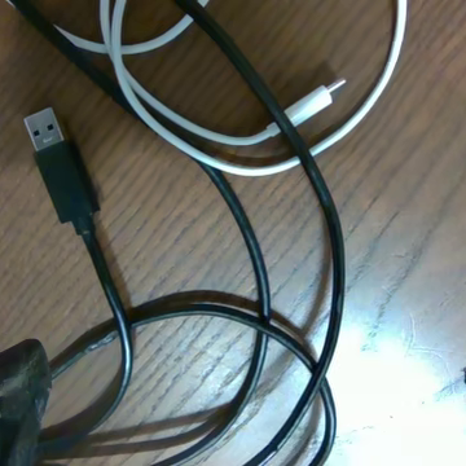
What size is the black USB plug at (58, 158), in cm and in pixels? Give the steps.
True span ~ 4.5 cm
Endpoints: (40, 112), (87, 231)
Span in pixels = sqrt((87 - 40)**2 + (231 - 112)**2) = 128 px
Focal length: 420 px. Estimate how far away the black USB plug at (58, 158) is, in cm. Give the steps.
Distance = focal length * true span / span in pixels = 420 * 4.5 / 128 = 14.8 cm
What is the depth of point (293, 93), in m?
0.152
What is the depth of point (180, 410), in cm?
17.7
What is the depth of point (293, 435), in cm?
18.3
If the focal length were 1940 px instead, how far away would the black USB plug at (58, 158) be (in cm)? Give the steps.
Distance = focal length * true span / span in pixels = 1940 * 4.5 / 128 = 68.2 cm
